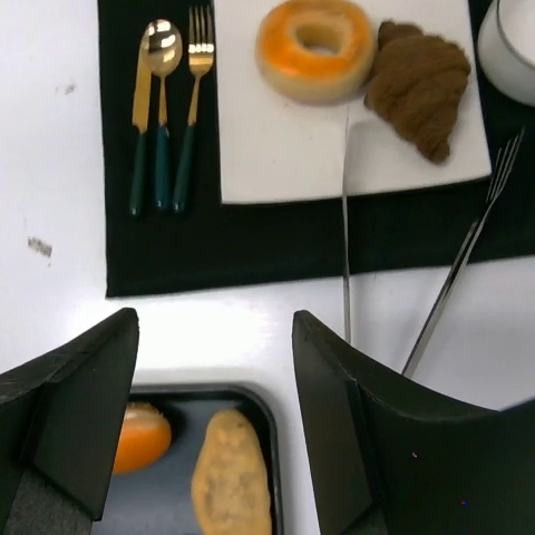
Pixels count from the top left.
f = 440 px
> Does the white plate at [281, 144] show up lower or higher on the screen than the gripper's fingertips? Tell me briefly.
In the picture, the white plate at [281, 144] appears higher than the gripper's fingertips.
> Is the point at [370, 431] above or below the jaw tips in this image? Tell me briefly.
The point at [370, 431] appears below the jaw tips in the image.
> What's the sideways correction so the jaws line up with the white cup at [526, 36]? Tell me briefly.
22.0 cm to the right or so.
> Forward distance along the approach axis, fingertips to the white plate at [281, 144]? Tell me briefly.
Roughly 23.9 cm.
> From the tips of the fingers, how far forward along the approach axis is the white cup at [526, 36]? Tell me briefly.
Roughly 25.1 cm.
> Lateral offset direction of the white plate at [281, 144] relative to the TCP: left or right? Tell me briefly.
I'm going with right.
